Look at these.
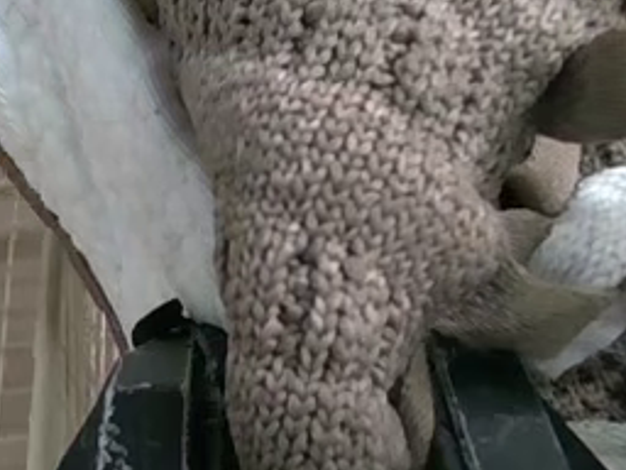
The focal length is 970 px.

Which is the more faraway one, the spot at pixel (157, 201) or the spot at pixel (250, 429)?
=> Seen from the camera, of the spot at pixel (157, 201) and the spot at pixel (250, 429) the further one is the spot at pixel (157, 201).
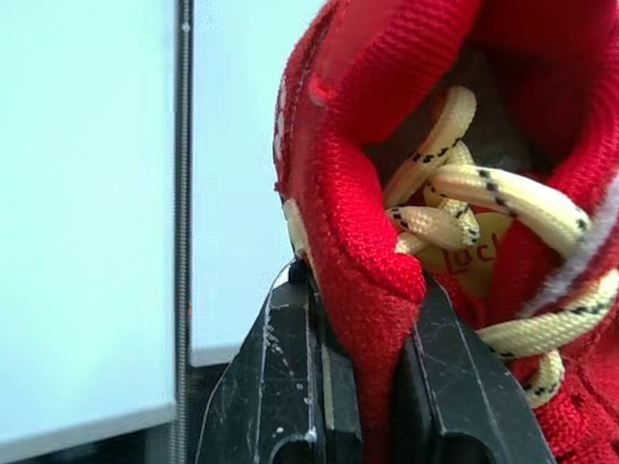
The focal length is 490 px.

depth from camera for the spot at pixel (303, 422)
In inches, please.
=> Judging by eye, the spot at pixel (303, 422) is 2.2 in from the camera.
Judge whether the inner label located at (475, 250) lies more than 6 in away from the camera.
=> no
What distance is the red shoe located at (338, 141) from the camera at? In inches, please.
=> The red shoe located at (338, 141) sits 2.8 in from the camera.
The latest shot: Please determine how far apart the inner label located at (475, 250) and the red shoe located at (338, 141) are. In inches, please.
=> Measured in 3D, the distance from the inner label located at (475, 250) to the red shoe located at (338, 141) is 1.2 in.
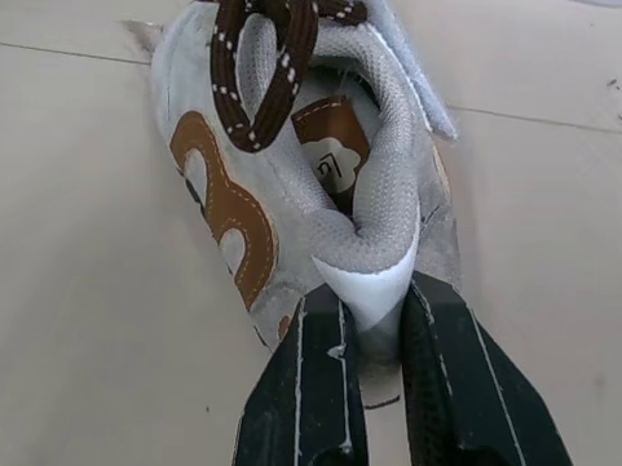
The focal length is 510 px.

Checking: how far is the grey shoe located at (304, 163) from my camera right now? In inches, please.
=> The distance from the camera to the grey shoe located at (304, 163) is 4.4 in.
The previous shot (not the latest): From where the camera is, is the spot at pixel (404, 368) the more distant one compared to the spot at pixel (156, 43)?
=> no
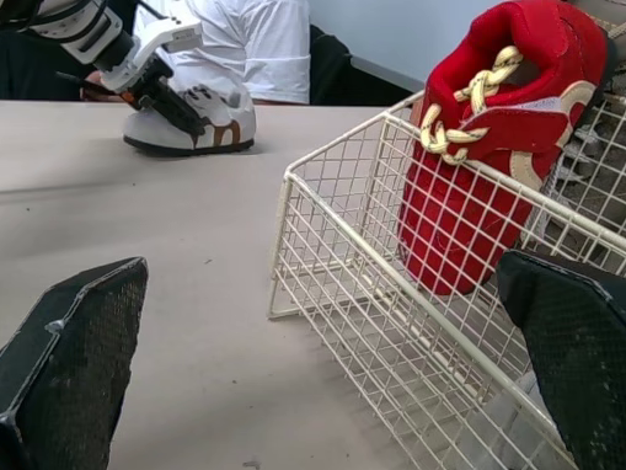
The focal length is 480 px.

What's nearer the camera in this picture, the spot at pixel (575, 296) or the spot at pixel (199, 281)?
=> From the camera's viewpoint, the closer of the spot at pixel (575, 296) and the spot at pixel (199, 281) is the spot at pixel (575, 296).
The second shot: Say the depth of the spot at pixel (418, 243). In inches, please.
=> From where the picture was taken, the spot at pixel (418, 243) is about 3.3 in away.
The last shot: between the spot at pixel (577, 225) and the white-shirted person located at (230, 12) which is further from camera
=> Out of the spot at pixel (577, 225) and the white-shirted person located at (230, 12), the one further from the camera is the white-shirted person located at (230, 12).
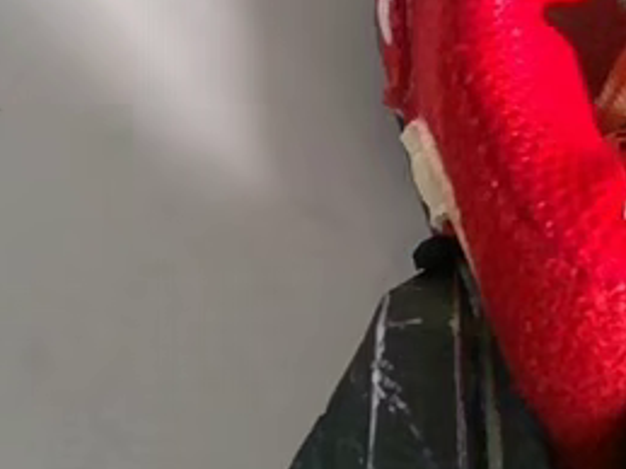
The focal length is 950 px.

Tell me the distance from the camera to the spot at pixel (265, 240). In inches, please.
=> The depth at the spot at pixel (265, 240) is 3.9 in.
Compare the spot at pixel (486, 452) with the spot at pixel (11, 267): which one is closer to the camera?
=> Between the spot at pixel (486, 452) and the spot at pixel (11, 267), the one that comes first in depth is the spot at pixel (486, 452).
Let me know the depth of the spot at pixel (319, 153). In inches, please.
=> The camera sees the spot at pixel (319, 153) at a depth of 4.0 in.
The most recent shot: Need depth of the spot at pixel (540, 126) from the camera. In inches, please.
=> From the lens, the spot at pixel (540, 126) is about 2.5 in away.
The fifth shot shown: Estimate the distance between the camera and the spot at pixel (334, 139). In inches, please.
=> In camera coordinates, the spot at pixel (334, 139) has a depth of 4.0 in.
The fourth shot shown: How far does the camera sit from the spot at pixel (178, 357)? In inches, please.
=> The camera is separated from the spot at pixel (178, 357) by 11.1 in.
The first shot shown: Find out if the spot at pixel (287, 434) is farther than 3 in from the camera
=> no
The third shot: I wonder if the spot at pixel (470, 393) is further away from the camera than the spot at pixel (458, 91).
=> no
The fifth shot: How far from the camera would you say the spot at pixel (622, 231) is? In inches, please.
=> The distance from the camera to the spot at pixel (622, 231) is 2.5 in.
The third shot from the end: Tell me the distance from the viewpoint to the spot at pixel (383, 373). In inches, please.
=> The spot at pixel (383, 373) is at a depth of 3.6 in.
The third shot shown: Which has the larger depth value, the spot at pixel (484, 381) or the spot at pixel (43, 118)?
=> Of the spot at pixel (484, 381) and the spot at pixel (43, 118), the one farther from the camera is the spot at pixel (43, 118).
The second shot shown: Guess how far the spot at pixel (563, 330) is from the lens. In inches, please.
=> In camera coordinates, the spot at pixel (563, 330) has a depth of 2.8 in.
